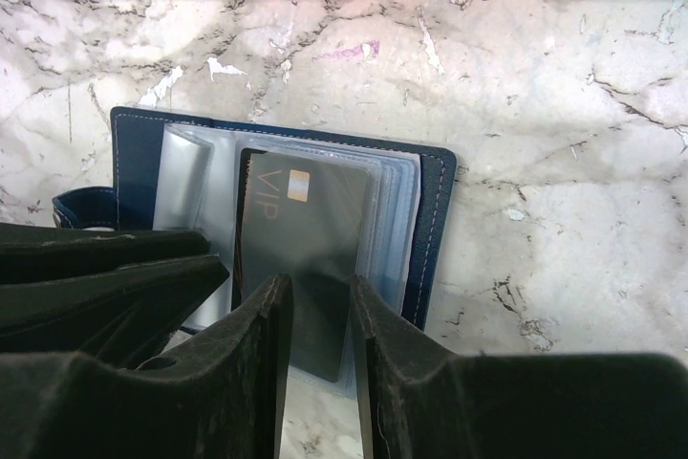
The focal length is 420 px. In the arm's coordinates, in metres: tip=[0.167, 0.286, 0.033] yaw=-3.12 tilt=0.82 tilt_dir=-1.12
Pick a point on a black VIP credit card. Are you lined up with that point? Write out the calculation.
Black VIP credit card: pixel (303, 195)
Going straight down, the gripper lands at: (337, 275)
Error right in the image ≈ -0.013 m
Error up in the image ≈ 0.030 m
Image right, in the arm's axes = (cos(yaw), sin(yaw)) = (cos(-3.12), sin(-3.12)) = (-1.000, -0.022)
Image up, in the arm's axes = (-sin(yaw), cos(yaw)) = (0.022, -1.000)
Move = error right × image right + error up × image up = -0.013 × (-1.000, -0.022) + 0.030 × (0.022, -1.000) = (0.014, -0.030) m
Goal = tip + move = (0.167, 0.286) + (0.014, -0.030) = (0.181, 0.256) m
Distance to move = √(0.014² + (-0.030)²) = 0.033 m
Lined up (within 0.02 m)? 0.033 ≥ 0.02, so no
